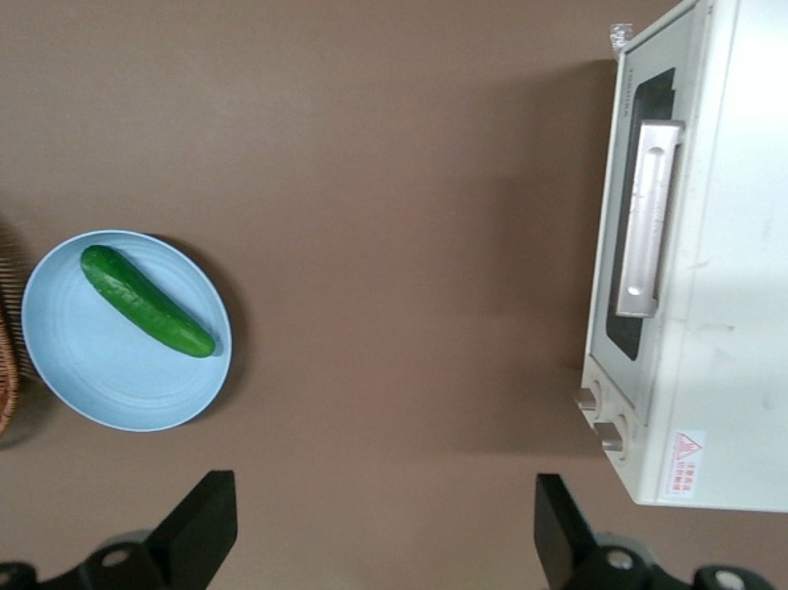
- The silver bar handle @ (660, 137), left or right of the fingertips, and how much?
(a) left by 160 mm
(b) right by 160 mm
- (b) right by 160 mm
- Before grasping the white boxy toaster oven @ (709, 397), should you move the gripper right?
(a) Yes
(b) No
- (a) Yes
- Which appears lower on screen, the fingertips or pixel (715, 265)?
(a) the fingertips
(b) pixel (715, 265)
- (a) the fingertips
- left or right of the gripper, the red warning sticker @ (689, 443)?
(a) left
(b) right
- (b) right
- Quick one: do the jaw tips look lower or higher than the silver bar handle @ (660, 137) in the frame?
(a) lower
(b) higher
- (a) lower
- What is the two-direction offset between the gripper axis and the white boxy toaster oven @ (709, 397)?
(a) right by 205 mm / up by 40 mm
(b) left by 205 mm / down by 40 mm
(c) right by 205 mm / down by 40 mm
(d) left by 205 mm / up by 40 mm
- (c) right by 205 mm / down by 40 mm
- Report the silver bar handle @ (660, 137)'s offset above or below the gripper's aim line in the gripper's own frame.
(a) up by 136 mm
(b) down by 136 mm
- (a) up by 136 mm
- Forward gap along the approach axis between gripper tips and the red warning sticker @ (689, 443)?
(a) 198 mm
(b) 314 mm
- (a) 198 mm
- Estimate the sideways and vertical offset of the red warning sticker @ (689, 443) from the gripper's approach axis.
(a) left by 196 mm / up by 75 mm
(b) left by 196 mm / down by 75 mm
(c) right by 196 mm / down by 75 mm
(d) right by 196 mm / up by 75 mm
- (c) right by 196 mm / down by 75 mm
